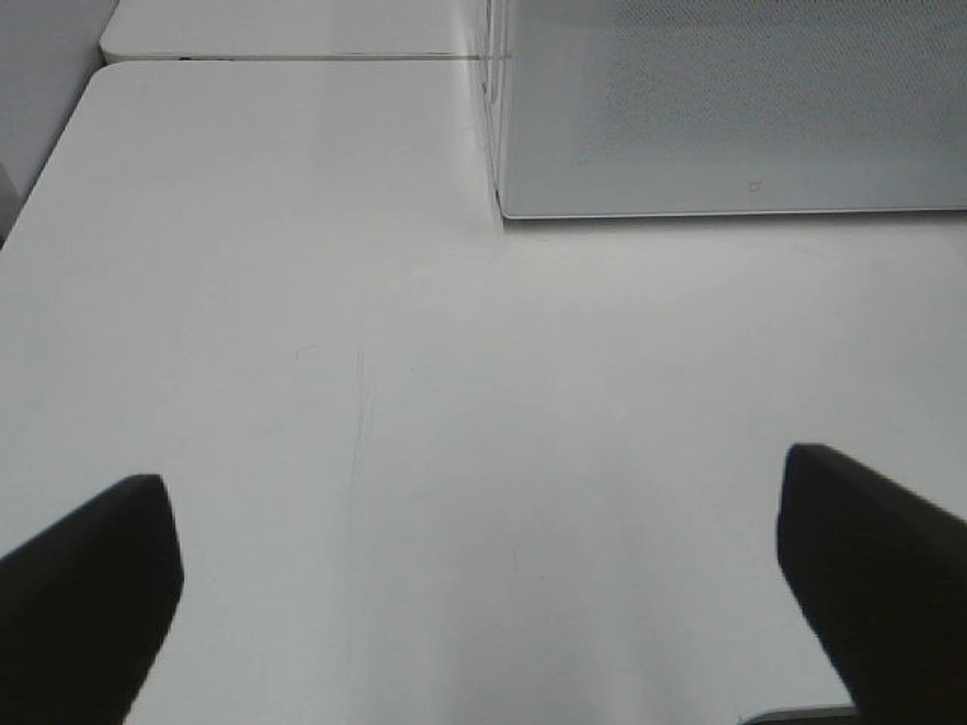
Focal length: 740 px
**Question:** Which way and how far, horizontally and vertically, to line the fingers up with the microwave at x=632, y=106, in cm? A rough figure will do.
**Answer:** Slide 10 cm right and 4 cm up.

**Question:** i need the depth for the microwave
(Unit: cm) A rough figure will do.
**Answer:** That's 48 cm.

